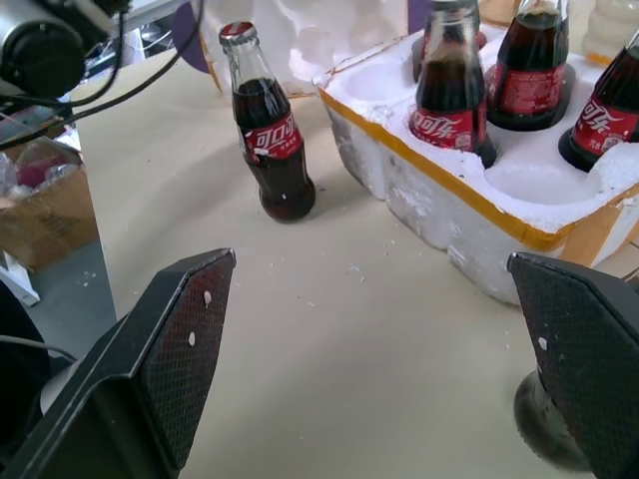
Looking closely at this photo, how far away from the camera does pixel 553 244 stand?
0.213 meters

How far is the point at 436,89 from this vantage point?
0.263m

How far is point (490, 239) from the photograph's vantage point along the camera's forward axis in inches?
9.77

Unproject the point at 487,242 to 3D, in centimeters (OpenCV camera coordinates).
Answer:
(11.2, 0.3, 25.4)

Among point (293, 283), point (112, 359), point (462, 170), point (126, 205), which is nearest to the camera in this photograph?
point (112, 359)

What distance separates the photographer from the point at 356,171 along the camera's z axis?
0.393 metres

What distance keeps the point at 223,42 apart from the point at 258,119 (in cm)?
6.0

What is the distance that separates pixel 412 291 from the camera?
12.64 inches

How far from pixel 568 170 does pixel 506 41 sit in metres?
0.104

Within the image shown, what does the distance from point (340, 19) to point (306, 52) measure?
57 millimetres

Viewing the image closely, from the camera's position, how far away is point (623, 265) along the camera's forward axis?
30.0cm

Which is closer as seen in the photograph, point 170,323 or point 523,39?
point 170,323

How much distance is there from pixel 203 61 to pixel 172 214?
21.9 centimetres

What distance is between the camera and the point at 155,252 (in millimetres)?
409

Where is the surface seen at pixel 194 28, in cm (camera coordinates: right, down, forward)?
(-14.8, -25.8, 47.7)

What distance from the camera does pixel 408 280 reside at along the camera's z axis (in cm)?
32.9

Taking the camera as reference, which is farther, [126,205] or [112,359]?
[126,205]

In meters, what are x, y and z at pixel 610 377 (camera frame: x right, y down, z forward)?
(0.048, 0.023, 0.064)

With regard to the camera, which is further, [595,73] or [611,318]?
[595,73]

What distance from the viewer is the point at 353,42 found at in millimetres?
501

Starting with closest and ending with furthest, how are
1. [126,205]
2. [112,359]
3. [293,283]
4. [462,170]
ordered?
[112,359]
[462,170]
[293,283]
[126,205]
